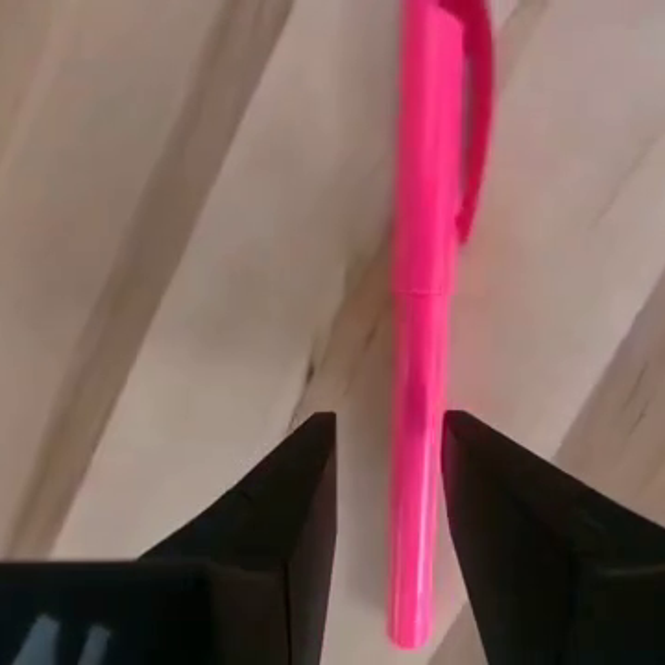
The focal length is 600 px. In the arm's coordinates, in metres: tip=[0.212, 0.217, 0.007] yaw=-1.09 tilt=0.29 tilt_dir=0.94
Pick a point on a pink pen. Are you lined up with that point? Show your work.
Pink pen: at (422, 294)
Spot straight below the gripper: (399, 419)
Error right in the image ≈ 0.004 m
Error up in the image ≈ 0.025 m
Image right, in the arm's axes = (cos(yaw), sin(yaw)) = (cos(-1.09), sin(-1.09)) = (0.462, -0.887)
Image up, in the arm's axes = (-sin(yaw), cos(yaw)) = (0.887, 0.462)
Move = error right × image right + error up × image up = 0.004 × (0.462, -0.887) + 0.025 × (0.887, 0.462) = (0.024, 0.008) m
Target = tip + move = (0.212, 0.217) + (0.024, 0.008) = (0.236, 0.225) m
Distance to move = √(0.024² + 0.008²) = 0.025 m
Lined up (within 0.02 m)? 0.025 ≥ 0.02, so no
